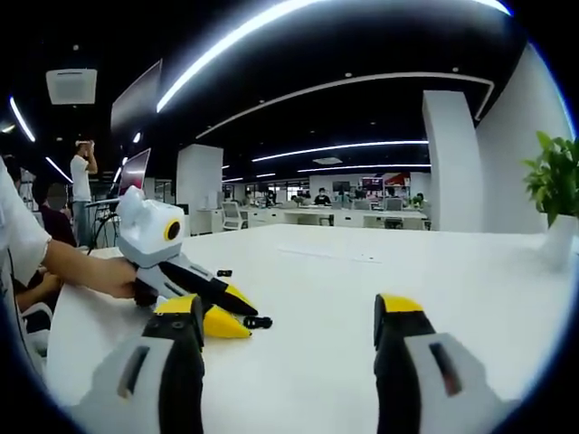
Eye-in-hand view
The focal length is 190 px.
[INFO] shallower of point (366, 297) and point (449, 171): point (366, 297)
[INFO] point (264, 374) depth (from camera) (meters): 0.12
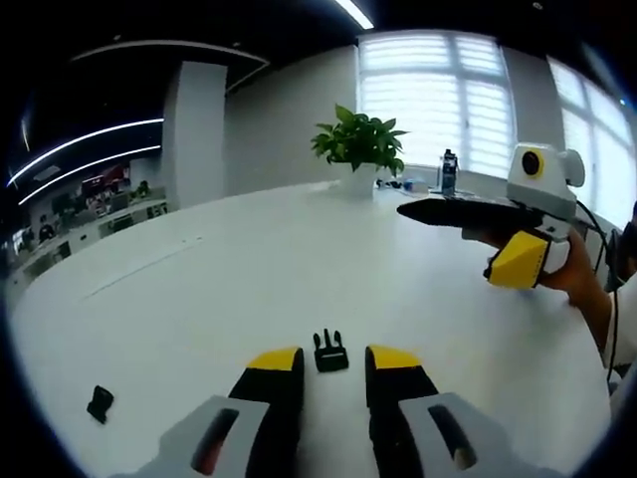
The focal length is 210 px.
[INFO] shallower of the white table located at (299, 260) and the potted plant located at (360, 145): white table
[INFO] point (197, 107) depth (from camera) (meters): 1.76
